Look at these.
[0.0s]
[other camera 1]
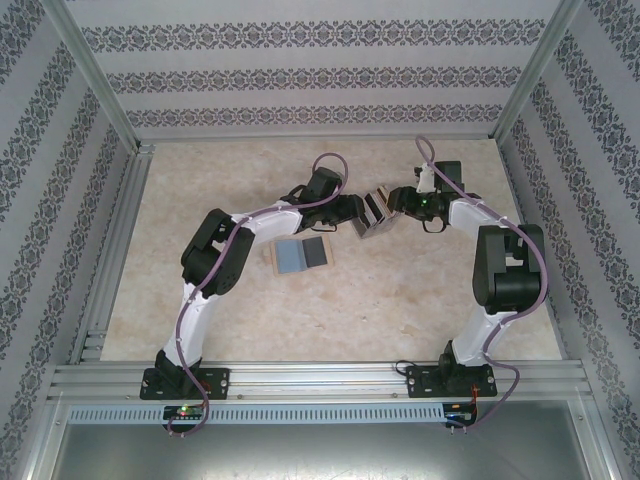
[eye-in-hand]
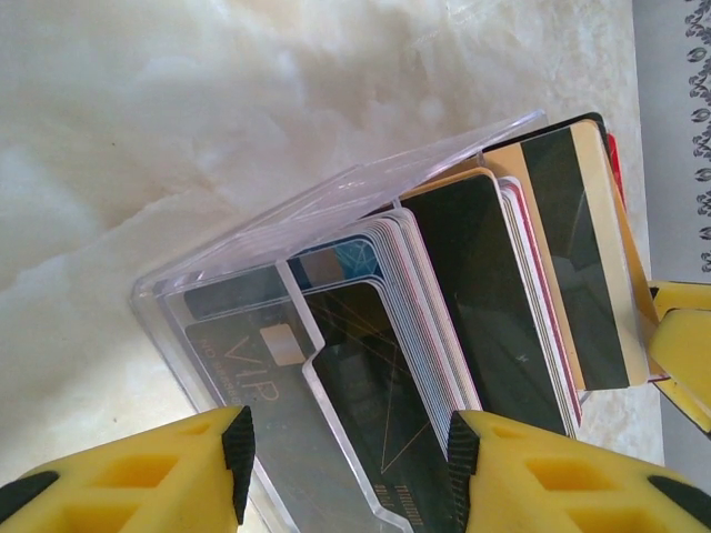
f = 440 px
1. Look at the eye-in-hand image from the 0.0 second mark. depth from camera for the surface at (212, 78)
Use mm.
129 mm
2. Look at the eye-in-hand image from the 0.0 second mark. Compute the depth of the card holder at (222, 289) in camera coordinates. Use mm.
101 mm
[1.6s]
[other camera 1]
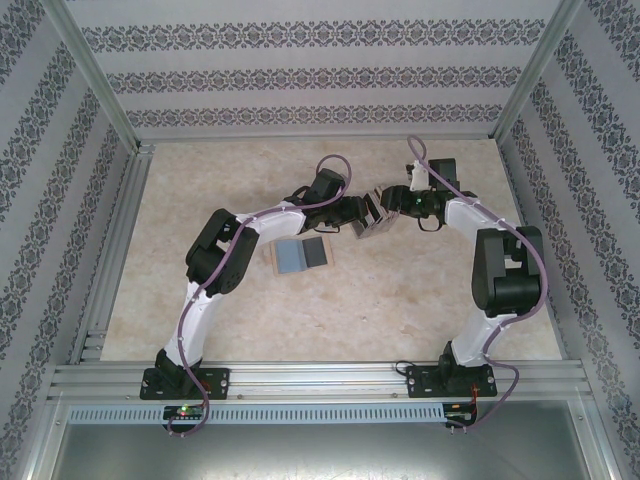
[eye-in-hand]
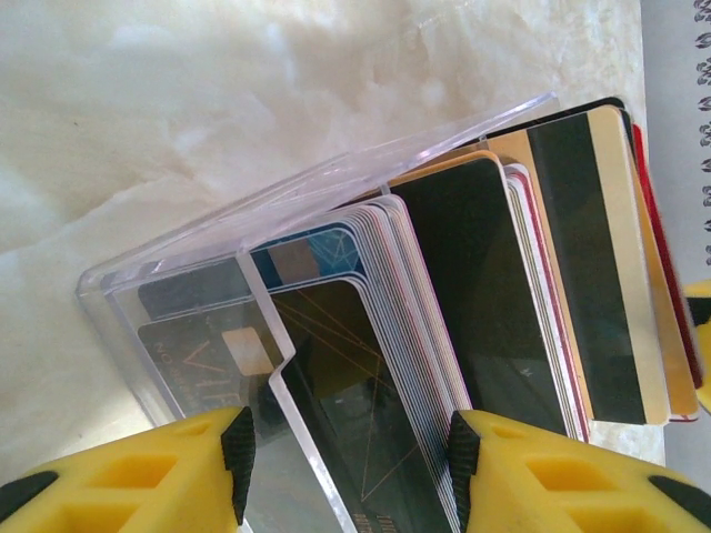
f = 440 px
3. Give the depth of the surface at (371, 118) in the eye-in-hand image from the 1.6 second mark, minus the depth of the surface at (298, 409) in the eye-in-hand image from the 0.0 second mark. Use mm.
56 mm
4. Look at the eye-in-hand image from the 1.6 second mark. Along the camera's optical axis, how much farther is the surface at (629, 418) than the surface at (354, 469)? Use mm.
31 mm
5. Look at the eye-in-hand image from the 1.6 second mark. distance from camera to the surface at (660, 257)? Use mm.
112 mm
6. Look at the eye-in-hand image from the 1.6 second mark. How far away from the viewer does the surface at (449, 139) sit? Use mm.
184 mm
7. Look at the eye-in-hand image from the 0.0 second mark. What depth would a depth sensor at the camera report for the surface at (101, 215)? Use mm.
108 mm
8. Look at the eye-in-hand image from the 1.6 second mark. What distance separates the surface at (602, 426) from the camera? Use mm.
325 mm
